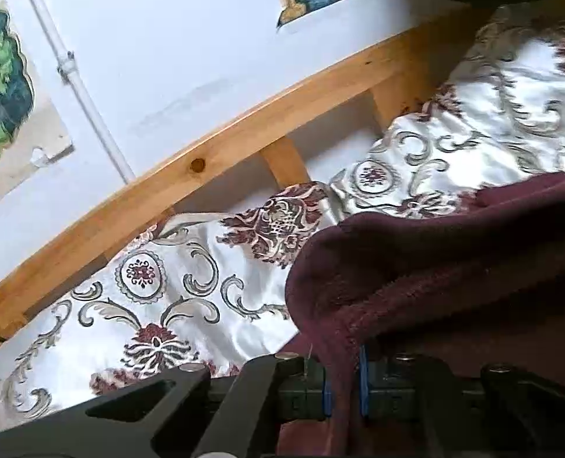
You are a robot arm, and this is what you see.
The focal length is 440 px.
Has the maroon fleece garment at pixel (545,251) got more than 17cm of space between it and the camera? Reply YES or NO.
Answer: NO
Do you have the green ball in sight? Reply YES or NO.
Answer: NO
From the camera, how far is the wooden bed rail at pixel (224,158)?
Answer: 58.4cm
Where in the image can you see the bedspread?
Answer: (178,286)
